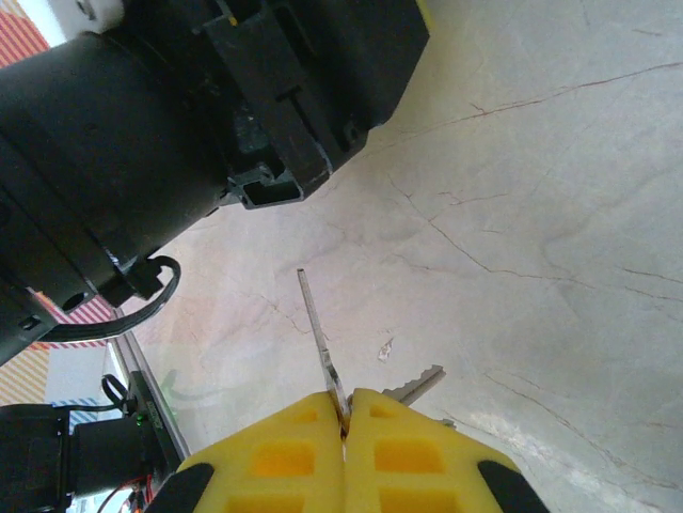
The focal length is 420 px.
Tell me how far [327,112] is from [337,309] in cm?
10.0

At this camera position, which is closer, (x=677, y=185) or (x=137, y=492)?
(x=677, y=185)

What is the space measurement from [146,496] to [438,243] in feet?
1.242

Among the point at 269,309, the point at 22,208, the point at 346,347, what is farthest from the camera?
the point at 269,309

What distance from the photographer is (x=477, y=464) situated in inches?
2.44

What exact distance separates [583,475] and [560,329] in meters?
0.036

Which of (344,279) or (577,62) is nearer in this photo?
(577,62)

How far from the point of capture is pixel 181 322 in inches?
14.47

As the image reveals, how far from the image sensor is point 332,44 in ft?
0.350

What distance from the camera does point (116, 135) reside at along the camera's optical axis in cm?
9.3

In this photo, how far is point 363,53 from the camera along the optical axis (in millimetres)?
108

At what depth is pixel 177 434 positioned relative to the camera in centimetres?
36.0

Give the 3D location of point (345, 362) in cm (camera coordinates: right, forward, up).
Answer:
(0.4, 18.2, -4.6)

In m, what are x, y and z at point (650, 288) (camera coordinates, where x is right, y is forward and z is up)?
(0.072, 0.096, -0.007)

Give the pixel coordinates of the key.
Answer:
[318,331]

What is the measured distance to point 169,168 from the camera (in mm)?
101

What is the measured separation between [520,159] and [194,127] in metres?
0.092

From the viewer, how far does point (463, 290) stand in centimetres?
13.6

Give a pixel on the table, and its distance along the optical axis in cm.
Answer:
[534, 214], 11.9 cm
